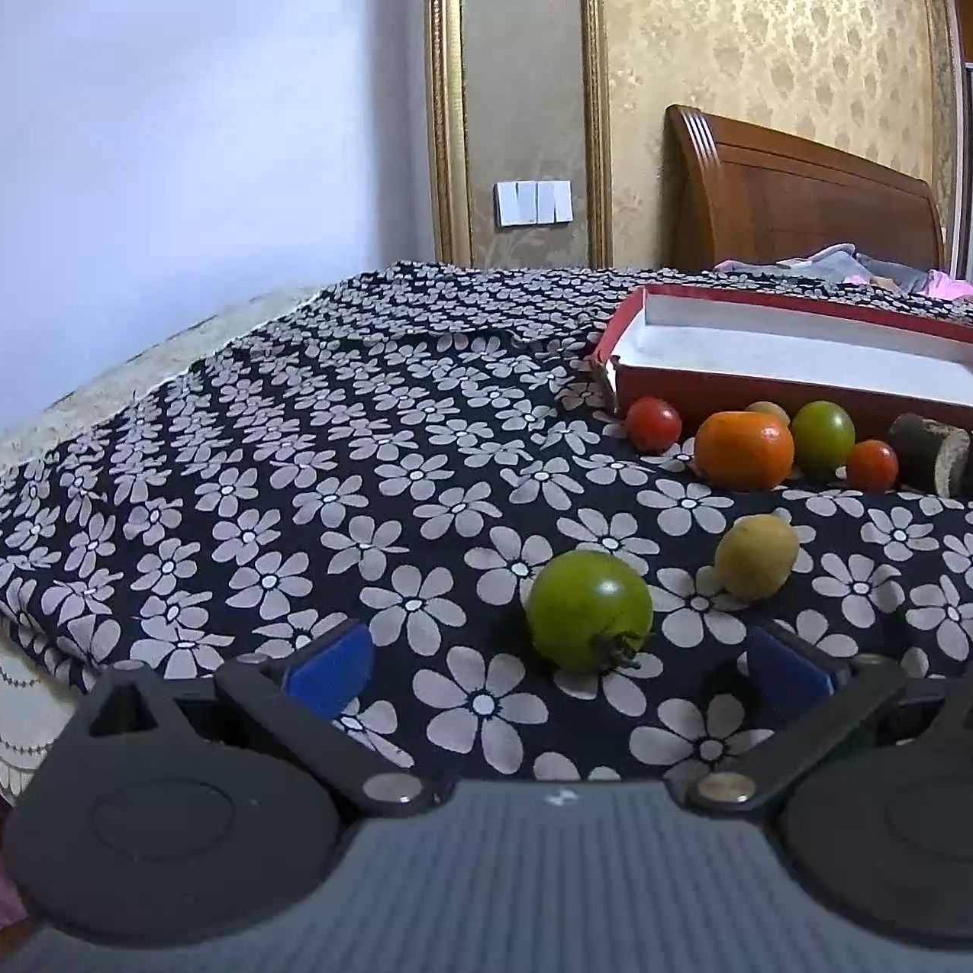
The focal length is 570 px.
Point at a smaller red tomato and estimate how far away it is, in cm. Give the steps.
Location: (652, 421)
Edge pixels: (631, 404), (672, 445)
Span in pixels = √((672 − 631)² + (445 − 404)²) = 58 px
True span ≈ 2.8 cm
Distance from the camera = focal length × true span ÷ span in pixels = 570 × 2.8 ÷ 58 = 27.5 cm
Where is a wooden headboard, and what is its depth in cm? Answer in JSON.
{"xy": [762, 194], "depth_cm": 132.8}
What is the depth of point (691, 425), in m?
0.294
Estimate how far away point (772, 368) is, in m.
0.373
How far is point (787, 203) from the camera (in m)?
1.395
